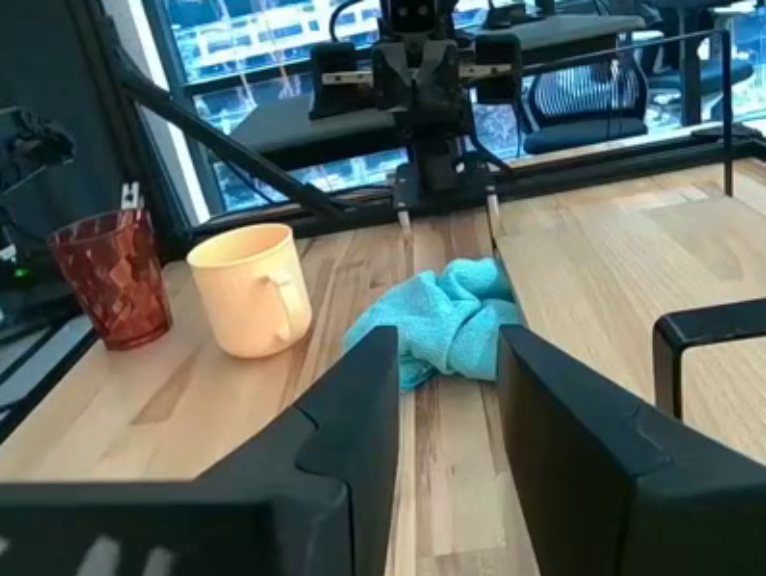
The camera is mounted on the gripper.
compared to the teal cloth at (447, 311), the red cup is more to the left in this shot.
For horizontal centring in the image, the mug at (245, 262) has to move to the right.
